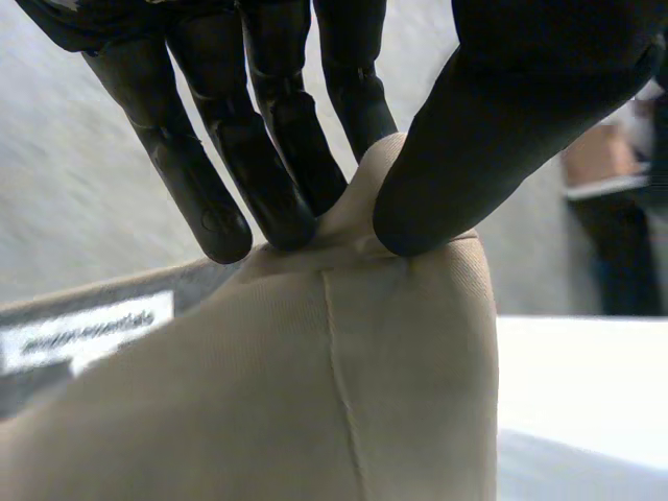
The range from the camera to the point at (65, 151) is 550 millimeters.
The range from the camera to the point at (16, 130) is 520 millimeters.
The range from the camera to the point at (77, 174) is 556 millimeters.
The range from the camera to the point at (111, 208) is 578 millimeters.
